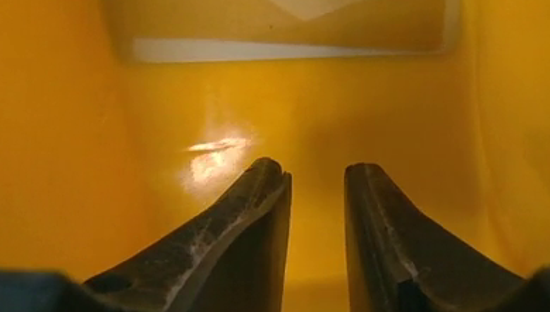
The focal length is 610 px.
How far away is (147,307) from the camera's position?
43 millimetres

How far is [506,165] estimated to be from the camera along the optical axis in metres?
0.148

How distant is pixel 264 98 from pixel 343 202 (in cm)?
3.8

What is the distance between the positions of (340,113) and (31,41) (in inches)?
3.09

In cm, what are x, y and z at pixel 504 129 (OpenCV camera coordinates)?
(5.6, -0.7, 14.4)

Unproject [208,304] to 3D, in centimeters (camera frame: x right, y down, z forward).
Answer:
(-0.7, 1.5, 6.5)

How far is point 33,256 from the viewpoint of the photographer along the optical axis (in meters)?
0.129

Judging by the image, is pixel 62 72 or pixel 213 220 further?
pixel 62 72

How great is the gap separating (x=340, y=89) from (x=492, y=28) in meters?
0.043

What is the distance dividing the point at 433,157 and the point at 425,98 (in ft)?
0.057

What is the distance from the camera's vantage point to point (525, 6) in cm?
12.0

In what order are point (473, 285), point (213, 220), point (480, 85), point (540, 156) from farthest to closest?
1. point (480, 85)
2. point (540, 156)
3. point (213, 220)
4. point (473, 285)

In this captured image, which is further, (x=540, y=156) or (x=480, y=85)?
(x=480, y=85)

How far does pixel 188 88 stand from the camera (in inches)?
6.60

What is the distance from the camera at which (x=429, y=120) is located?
0.163 m

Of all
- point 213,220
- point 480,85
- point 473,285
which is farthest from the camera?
point 480,85

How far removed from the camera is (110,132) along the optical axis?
6.43 inches

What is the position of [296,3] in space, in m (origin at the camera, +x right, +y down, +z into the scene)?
(0.006, -0.039, 0.154)

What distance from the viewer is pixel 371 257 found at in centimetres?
9.1

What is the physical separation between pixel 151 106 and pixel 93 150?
0.023 metres

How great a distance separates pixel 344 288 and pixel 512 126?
0.243 feet

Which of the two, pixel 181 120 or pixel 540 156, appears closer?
pixel 540 156

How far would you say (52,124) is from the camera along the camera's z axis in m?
0.138
